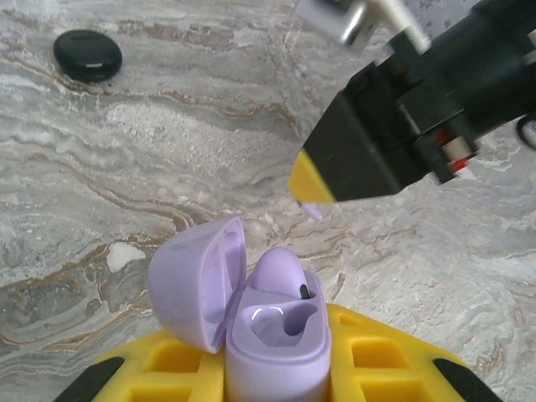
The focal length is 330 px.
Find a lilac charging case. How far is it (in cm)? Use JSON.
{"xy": [274, 331], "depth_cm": 6.9}
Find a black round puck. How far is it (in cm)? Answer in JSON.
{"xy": [88, 56], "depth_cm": 25.6}
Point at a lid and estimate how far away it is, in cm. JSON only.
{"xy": [196, 280], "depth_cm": 5.6}
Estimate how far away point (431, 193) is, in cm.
33.5
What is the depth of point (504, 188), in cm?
38.6
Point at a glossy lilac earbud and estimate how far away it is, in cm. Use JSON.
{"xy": [278, 272], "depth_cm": 7.8}
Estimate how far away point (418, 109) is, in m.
0.14
